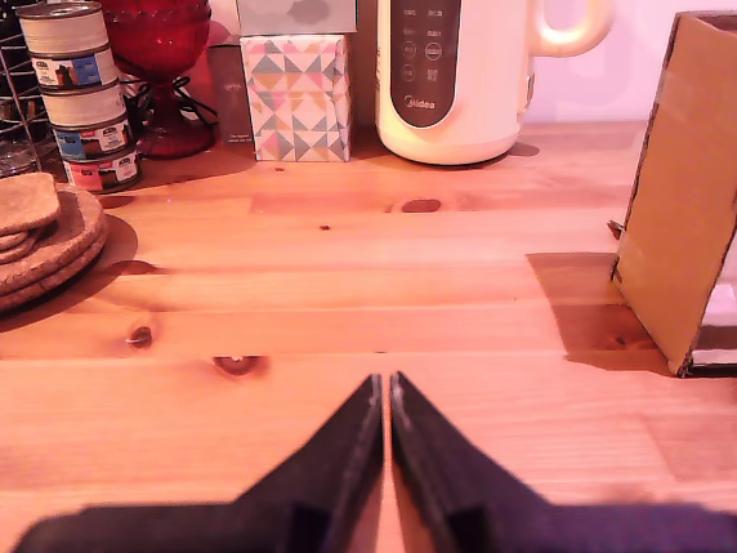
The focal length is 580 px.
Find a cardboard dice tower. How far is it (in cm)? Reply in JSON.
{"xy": [691, 271], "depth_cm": 31.1}
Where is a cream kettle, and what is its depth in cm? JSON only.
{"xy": [463, 25], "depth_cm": 48.3}
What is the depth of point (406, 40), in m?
0.499
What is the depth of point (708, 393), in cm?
30.5
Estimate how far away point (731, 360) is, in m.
0.319
